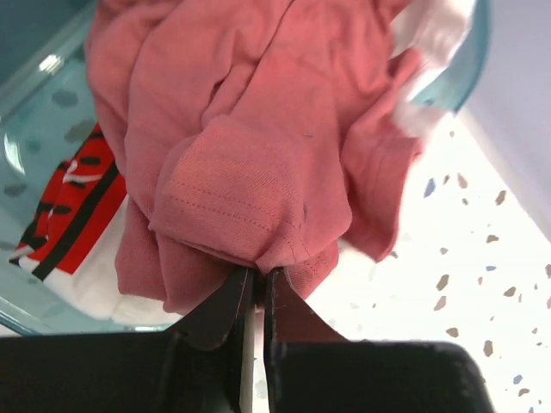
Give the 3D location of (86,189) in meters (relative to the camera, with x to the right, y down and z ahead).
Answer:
(-0.117, -0.012, 0.200)

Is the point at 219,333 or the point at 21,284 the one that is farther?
the point at 21,284

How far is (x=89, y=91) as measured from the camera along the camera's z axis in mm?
233

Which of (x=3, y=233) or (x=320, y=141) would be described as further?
(x=3, y=233)

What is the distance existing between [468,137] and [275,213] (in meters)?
0.306

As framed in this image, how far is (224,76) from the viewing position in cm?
18.9

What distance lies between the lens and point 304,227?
0.150 meters

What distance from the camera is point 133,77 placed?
177mm

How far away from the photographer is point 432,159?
33.8cm

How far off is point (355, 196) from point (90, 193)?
0.157 meters

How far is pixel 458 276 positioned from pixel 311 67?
0.928 feet

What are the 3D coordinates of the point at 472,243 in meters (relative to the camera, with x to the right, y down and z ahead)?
(0.209, 0.038, 0.365)

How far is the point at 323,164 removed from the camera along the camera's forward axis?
17.9 cm

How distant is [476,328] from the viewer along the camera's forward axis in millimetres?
377

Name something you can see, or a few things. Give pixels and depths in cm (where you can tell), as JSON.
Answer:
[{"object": "salmon-red shirt", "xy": [250, 129]}, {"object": "white shirt", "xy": [95, 279], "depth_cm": 18.4}]

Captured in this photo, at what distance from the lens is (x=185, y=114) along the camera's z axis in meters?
0.176

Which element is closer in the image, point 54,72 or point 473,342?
point 54,72

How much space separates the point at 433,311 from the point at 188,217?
31.6 centimetres
